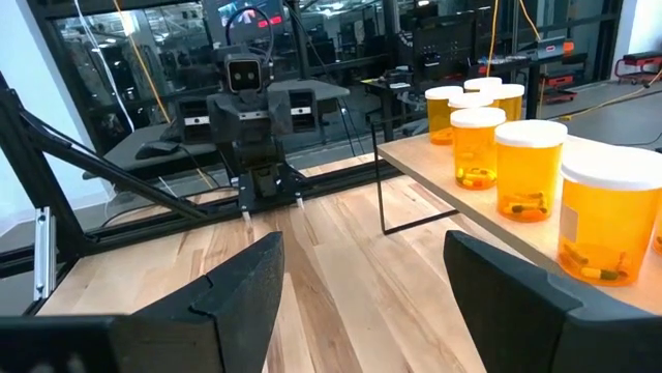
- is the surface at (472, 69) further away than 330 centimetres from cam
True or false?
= false
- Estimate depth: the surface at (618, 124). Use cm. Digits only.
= 303.3
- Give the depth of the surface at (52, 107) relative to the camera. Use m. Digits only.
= 2.900
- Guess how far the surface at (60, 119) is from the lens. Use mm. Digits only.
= 2949
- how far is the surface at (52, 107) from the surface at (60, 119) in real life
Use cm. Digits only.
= 11.5
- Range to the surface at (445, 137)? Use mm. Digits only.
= 417
